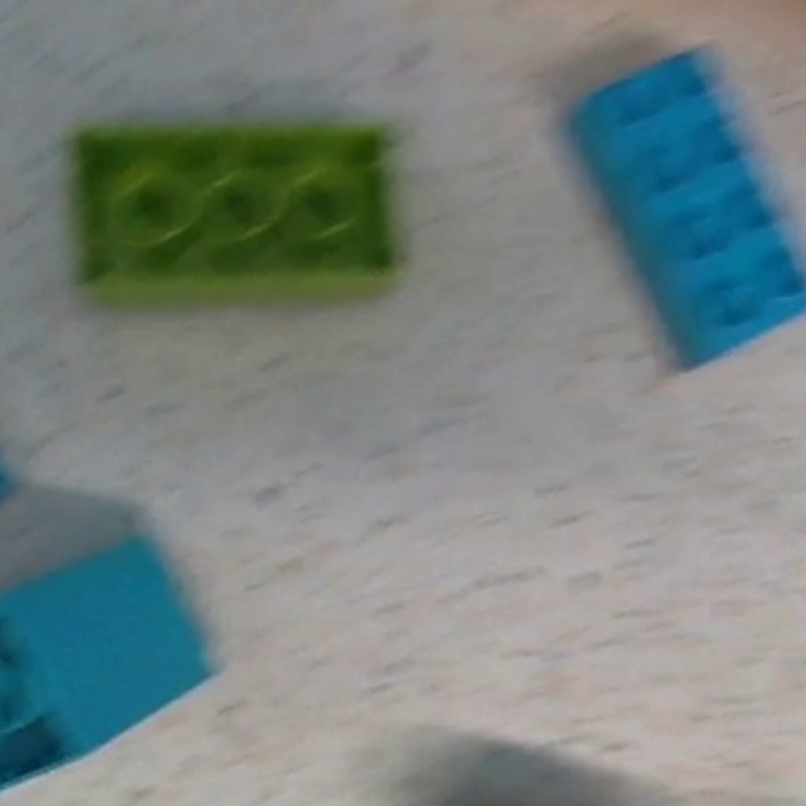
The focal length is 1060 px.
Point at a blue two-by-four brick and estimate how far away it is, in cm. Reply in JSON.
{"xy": [88, 649], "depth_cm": 19.0}
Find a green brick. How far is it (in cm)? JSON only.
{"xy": [265, 213], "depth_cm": 21.1}
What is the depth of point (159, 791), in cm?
21.9
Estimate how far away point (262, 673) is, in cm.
22.5
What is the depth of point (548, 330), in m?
0.241
